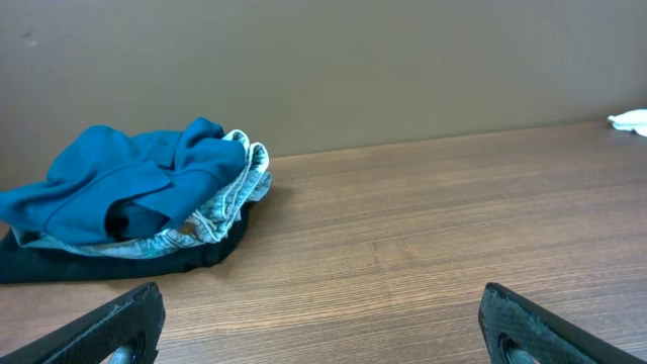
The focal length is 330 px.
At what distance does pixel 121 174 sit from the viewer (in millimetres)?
349

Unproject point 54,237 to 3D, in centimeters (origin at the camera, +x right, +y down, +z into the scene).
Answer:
(-26.5, 5.3, 31.9)

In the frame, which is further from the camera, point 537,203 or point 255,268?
point 537,203

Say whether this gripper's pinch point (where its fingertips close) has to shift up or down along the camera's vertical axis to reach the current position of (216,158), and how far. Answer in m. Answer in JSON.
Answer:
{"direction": "up", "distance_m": 0.062}

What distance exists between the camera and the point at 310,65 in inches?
21.83

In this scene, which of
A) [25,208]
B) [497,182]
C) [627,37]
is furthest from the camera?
[627,37]

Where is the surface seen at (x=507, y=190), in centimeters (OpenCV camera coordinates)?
(26.2, 1.1, 46.4)

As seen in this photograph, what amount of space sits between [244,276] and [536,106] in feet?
2.078

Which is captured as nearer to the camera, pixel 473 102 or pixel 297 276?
pixel 297 276

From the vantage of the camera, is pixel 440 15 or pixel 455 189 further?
pixel 440 15

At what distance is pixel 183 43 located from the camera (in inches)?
20.34

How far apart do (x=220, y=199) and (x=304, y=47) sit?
0.309 meters

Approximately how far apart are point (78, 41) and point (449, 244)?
60.9 cm

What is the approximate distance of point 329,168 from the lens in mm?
568

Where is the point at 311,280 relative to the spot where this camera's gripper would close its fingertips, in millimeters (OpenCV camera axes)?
(-12, 68, 248)

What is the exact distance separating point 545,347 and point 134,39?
2.007 feet

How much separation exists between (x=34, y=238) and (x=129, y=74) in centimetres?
29.4

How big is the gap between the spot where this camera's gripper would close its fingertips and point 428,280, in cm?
26.7

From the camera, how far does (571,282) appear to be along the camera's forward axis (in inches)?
12.35

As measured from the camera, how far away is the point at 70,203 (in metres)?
0.323

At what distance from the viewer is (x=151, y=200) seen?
0.319 metres

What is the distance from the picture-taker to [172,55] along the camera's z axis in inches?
20.59

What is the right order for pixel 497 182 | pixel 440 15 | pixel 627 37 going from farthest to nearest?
1. pixel 627 37
2. pixel 440 15
3. pixel 497 182

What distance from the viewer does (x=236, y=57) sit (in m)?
0.535

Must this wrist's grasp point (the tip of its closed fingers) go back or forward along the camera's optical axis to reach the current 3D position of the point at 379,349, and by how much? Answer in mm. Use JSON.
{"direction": "forward", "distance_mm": 175}

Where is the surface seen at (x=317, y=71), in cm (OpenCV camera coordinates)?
(-1.0, -19.1, 56.0)

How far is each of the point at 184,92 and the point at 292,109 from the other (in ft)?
0.607
